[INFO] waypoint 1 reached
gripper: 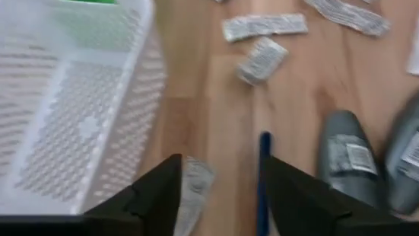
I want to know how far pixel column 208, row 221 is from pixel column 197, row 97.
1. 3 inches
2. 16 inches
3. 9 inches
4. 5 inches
4

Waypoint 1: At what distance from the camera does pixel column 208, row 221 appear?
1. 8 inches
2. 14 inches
1

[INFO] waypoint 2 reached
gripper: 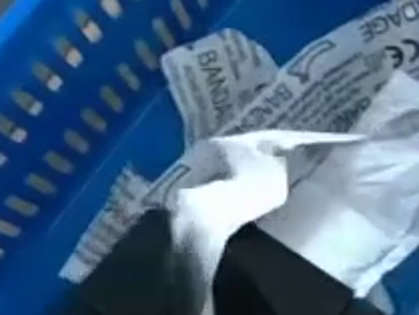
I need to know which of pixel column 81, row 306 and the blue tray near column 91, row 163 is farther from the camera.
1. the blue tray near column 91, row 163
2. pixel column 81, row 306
1

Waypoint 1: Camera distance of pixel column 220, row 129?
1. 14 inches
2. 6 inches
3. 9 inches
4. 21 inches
3

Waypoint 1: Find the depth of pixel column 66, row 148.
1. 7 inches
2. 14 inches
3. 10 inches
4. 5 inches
3

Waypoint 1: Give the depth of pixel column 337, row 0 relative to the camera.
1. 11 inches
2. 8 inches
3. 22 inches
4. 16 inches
1

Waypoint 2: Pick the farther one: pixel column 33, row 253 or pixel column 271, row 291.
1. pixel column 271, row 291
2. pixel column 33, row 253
2

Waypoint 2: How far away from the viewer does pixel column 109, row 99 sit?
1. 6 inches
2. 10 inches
1

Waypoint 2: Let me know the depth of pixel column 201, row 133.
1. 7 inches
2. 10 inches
1

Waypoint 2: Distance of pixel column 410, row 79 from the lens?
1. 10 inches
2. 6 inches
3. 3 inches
2

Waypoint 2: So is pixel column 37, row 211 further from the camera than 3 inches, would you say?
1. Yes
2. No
1

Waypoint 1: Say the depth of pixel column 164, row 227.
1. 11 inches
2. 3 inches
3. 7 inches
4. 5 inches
2

